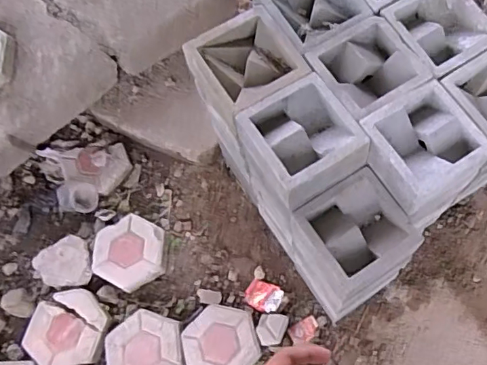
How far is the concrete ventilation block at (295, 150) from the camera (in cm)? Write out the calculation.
Edge pixels: (274, 93), (333, 186)
Real size ~ 22.4 cm
Size in pixels = sqrt((333 - 274)**2 + (186 - 93)**2) = 110 px
Focal length ~ 500 px
Distance = focal length * real size / size in pixels = 500 * 22.4 / 110 = 101.8 cm
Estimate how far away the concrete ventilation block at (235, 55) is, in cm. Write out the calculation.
Edge pixels: (201, 98), (283, 34)
Real size ~ 22.3 cm
Size in pixels = sqrt((283 - 201)**2 + (98 - 34)**2) = 104 px
Distance = focal length * real size / size in pixels = 500 * 22.3 / 104 = 107.2 cm
